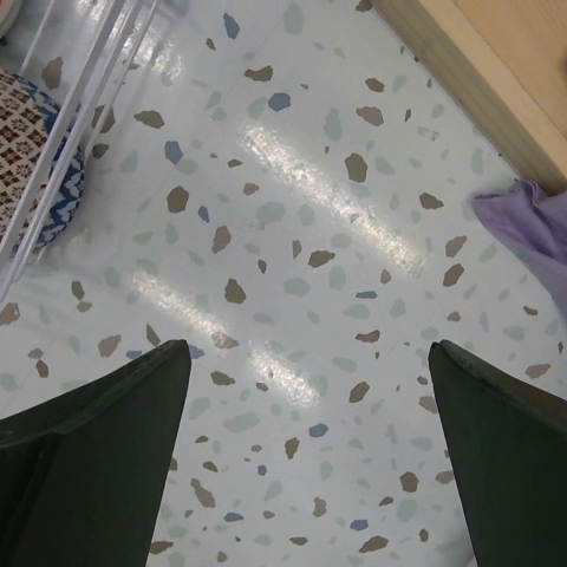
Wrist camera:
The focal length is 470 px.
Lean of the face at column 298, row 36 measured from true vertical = 90 degrees
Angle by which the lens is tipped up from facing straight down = 12 degrees
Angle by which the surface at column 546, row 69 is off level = 1 degree
